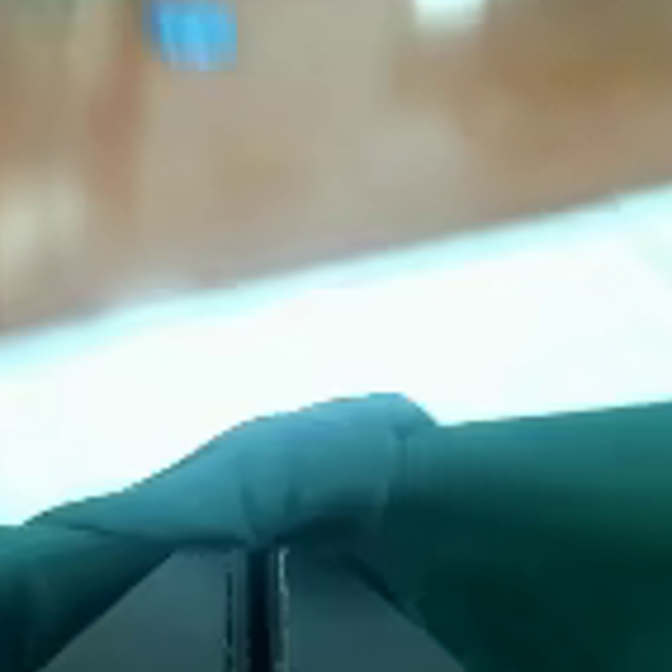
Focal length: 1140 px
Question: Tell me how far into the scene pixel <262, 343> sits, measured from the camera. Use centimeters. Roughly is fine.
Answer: 90 centimeters

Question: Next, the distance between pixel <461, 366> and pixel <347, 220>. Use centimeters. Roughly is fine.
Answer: 18 centimeters

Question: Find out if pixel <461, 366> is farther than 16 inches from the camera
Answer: yes

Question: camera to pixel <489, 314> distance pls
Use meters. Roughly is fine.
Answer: 0.98 meters

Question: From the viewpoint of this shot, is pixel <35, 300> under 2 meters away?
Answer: yes

